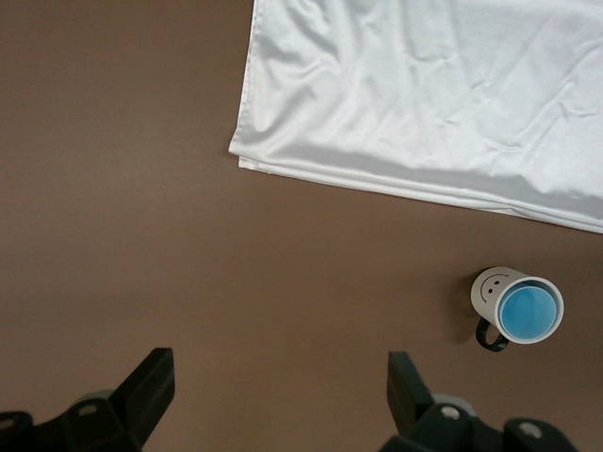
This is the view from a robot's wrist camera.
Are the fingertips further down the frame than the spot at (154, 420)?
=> no
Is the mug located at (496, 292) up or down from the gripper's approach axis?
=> down
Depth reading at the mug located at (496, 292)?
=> 50.5 centimeters
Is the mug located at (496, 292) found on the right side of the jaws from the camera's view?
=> yes
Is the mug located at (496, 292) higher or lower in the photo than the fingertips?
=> higher
